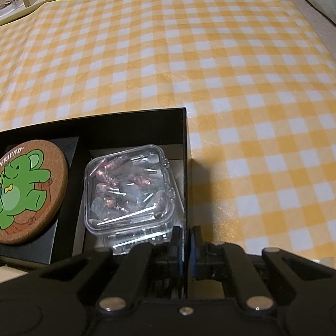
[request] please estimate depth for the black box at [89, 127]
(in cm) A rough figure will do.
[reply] It's roughly 21 cm from the lens.
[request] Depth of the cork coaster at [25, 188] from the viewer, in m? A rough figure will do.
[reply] Its depth is about 0.18 m.
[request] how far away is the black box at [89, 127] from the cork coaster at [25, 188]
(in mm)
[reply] approx 76 mm
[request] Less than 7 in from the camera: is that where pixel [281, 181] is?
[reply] No.
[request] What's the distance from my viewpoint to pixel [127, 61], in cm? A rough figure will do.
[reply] Its depth is about 32 cm.
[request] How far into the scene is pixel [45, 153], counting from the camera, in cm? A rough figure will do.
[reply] Around 20 cm.
